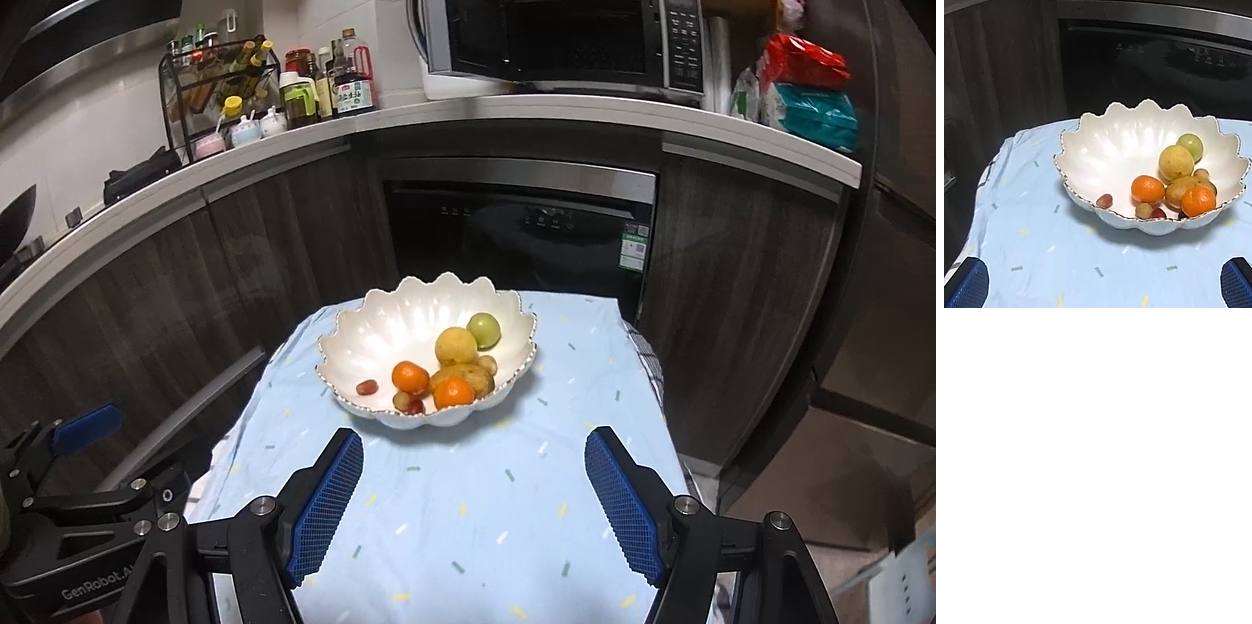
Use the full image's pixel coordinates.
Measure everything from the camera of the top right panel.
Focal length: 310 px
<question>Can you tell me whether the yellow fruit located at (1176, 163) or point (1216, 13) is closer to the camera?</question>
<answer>yellow fruit located at (1176, 163)</answer>
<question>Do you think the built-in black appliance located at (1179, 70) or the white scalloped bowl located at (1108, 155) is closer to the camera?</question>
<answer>white scalloped bowl</answer>
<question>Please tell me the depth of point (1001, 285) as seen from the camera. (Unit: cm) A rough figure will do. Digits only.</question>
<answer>33</answer>
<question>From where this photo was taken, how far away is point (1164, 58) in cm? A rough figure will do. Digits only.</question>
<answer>68</answer>
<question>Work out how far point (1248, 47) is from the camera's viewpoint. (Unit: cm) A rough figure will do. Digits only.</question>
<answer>58</answer>
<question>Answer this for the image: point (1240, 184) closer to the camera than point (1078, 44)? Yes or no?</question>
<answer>yes</answer>
